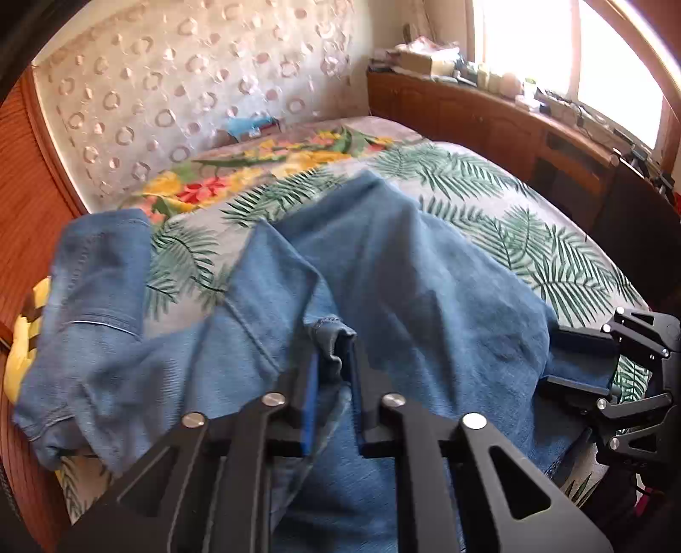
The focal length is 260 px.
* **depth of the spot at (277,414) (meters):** 0.072
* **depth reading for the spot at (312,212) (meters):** 0.199
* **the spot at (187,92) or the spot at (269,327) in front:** spot at (269,327)
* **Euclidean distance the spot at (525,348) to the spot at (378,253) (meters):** 0.109
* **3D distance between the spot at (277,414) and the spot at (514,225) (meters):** 0.293
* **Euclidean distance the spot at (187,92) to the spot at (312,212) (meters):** 1.800
